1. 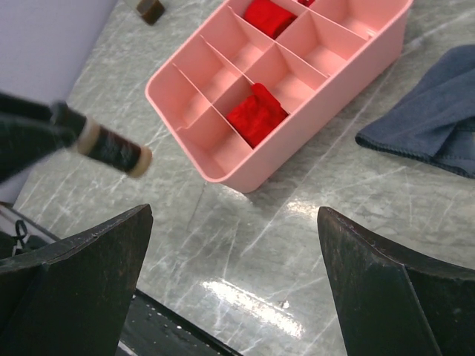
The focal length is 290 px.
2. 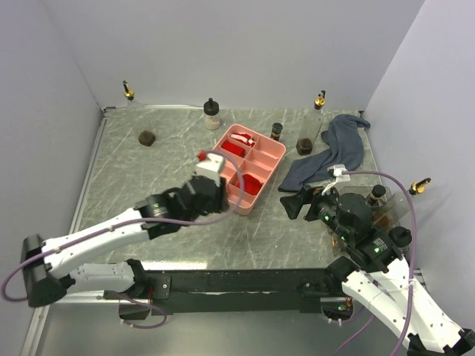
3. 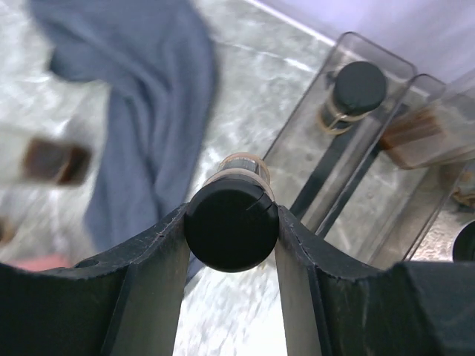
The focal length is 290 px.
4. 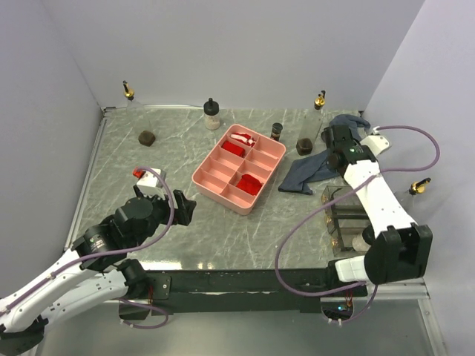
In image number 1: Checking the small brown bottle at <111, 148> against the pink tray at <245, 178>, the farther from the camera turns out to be the pink tray.
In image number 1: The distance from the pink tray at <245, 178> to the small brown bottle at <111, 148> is 15.0 centimeters.
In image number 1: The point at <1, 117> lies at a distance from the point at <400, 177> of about 37.6 centimeters.
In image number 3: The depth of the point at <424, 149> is 25.7 centimeters.
